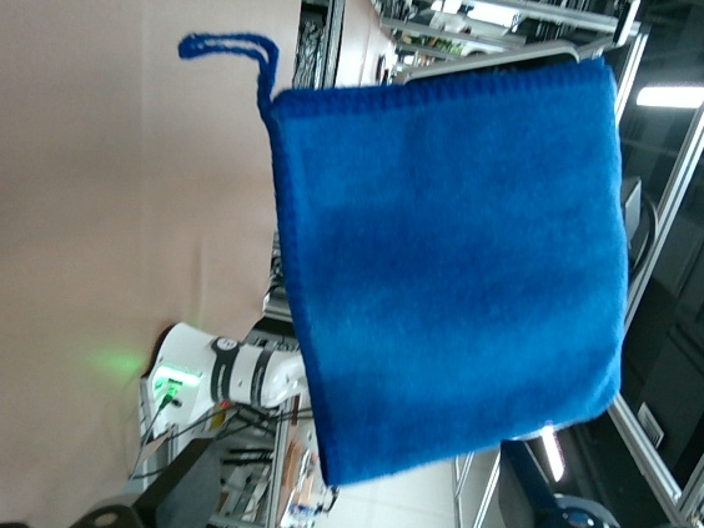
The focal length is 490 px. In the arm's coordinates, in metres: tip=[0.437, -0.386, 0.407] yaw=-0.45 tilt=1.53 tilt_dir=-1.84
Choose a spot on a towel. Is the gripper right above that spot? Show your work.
Towel: at (448, 268)
Spot straight below the gripper: left of the image
Offset right in the image ~ 0.073 m
Offset up in the image ~ 0.003 m
Image right, in the arm's axes = (cos(yaw), sin(yaw)) = (cos(-0.45), sin(-0.45)) = (0.900, -0.435)
Image up, in the arm's axes = (-sin(yaw), cos(yaw)) = (0.435, 0.900)
Move = offset right * image right + offset up * image up = 0.073 * (0.900, -0.435) + 0.003 * (0.435, 0.900) = (0.067, -0.029) m
New position = tip + move = (0.437, -0.386) + (0.067, -0.029) = (0.504, -0.415) m
Distance to move = sqrt(0.067**2 + (-0.029)**2) = 0.073 m
Lined up (within 0.02 m)? 0.073 >= 0.02, so no
